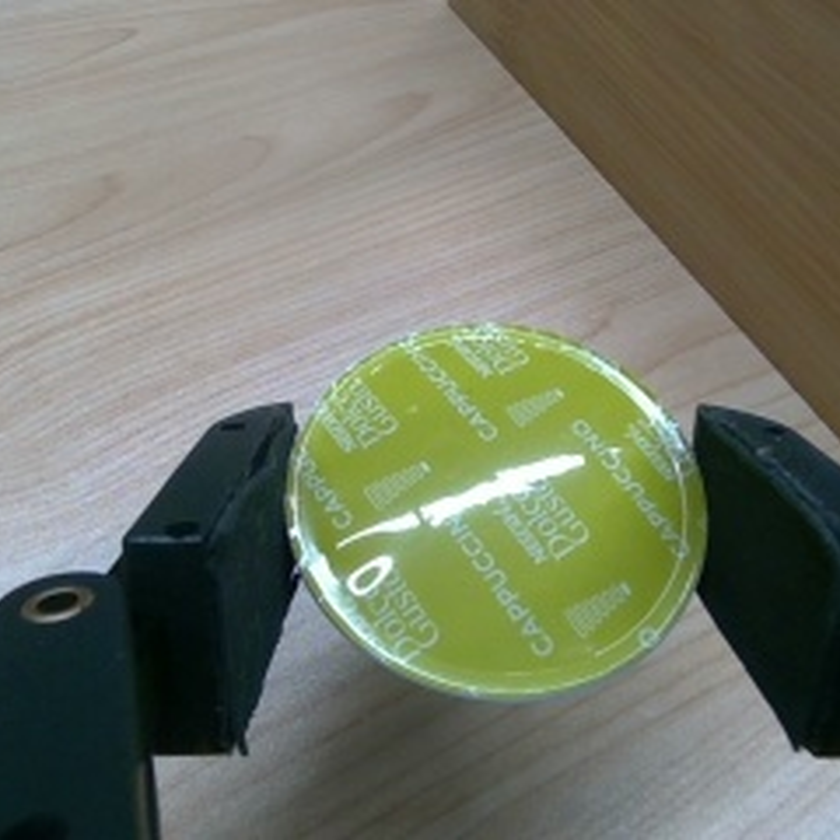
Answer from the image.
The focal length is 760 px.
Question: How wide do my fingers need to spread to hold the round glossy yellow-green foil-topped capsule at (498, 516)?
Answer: ~4.6 cm.

